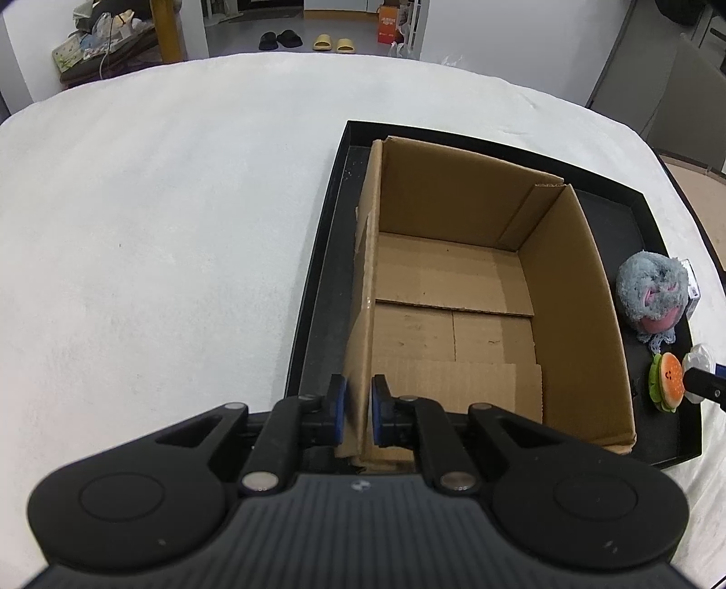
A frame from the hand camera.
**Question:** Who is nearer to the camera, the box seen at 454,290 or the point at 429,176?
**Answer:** point at 429,176

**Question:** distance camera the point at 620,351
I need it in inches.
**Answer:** 5.8

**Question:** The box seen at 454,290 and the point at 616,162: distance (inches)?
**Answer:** 18.3

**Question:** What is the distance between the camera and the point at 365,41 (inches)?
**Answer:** 61.4

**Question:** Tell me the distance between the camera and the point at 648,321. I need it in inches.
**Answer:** 9.2

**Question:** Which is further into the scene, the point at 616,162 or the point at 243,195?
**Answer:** point at 616,162

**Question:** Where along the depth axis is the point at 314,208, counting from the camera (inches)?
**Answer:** 12.1

